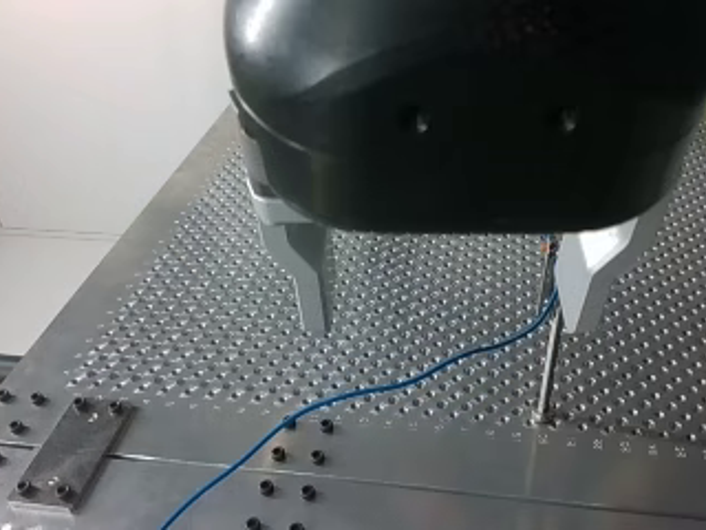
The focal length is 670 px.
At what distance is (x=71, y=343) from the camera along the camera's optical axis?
62.6cm

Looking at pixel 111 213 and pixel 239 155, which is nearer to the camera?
pixel 239 155

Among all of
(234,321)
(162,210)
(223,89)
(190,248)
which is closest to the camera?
(234,321)

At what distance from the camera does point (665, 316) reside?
0.601 meters

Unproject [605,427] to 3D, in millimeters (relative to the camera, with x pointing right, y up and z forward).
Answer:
(196, -126, 505)

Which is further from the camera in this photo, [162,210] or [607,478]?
[162,210]

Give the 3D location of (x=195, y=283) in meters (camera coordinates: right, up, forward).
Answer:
(-0.158, -0.019, 0.687)

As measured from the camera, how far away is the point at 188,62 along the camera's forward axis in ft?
5.267

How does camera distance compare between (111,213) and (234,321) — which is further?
(111,213)

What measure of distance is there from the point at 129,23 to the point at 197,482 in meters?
1.351

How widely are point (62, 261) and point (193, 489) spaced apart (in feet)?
5.322

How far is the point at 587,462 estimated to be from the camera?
0.480 metres

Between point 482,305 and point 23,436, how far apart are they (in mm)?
402

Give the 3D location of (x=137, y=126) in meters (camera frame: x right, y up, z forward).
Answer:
(-0.539, 0.346, 1.745)

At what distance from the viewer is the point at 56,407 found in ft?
1.844

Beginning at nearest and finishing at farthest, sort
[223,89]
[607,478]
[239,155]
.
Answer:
[607,478] < [239,155] < [223,89]

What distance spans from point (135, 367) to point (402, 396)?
23.4cm

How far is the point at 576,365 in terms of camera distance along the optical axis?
561 millimetres

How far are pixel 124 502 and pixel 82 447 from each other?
0.212 feet

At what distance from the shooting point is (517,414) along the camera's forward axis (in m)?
0.523

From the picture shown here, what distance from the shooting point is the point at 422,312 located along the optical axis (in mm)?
630

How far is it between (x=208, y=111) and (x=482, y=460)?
1.369 meters

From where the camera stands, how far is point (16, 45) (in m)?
1.672
